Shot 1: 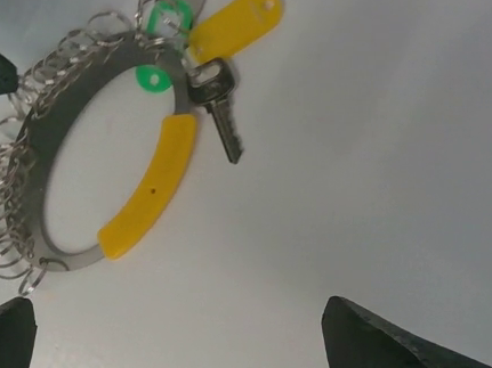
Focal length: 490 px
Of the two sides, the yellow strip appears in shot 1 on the left.
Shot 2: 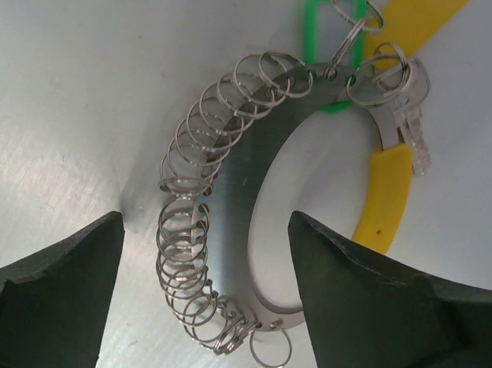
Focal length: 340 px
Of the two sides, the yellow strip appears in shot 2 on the right.
